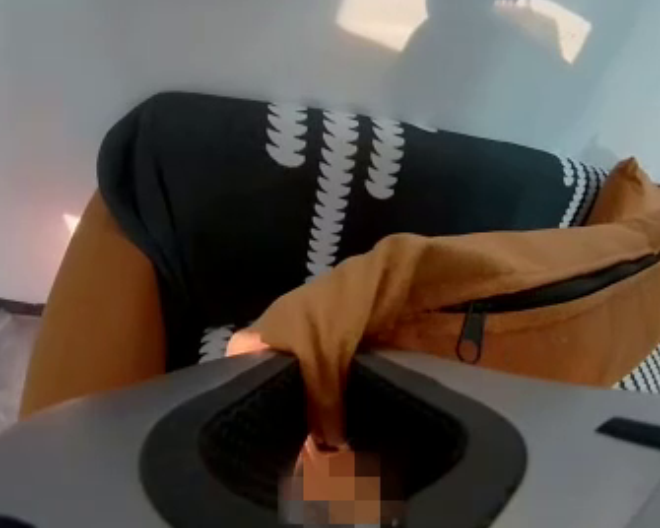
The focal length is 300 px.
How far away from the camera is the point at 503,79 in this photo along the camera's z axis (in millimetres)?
367

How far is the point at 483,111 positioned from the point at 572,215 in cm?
39.6

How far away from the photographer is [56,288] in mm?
242

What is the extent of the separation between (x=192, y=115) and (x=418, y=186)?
31.0 centimetres

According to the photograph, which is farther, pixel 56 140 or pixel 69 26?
pixel 56 140

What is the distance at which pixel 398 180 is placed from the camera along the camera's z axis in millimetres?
388

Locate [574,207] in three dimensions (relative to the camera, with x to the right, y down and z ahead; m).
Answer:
(0.568, -0.105, 0.578)

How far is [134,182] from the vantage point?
28.2 centimetres

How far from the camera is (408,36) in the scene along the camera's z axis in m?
0.292

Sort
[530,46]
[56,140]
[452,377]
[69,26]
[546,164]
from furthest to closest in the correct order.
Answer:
[546,164] → [530,46] → [56,140] → [69,26] → [452,377]

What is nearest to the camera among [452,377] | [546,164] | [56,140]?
[452,377]

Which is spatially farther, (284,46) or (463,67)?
(463,67)

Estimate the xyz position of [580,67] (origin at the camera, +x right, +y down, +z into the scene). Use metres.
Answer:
(0.458, -0.323, 0.368)

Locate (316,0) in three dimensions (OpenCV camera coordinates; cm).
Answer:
(-1.3, -27.7, 23.9)

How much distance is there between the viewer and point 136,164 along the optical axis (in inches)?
10.86

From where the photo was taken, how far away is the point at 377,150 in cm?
35.7

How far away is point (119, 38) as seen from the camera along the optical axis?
0.704ft

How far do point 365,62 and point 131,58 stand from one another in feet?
0.915

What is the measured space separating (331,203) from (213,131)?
170 millimetres

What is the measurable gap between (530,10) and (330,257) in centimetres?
46.5

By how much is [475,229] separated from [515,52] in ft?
0.985

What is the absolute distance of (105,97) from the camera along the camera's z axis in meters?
0.261

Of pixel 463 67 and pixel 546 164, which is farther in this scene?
pixel 546 164
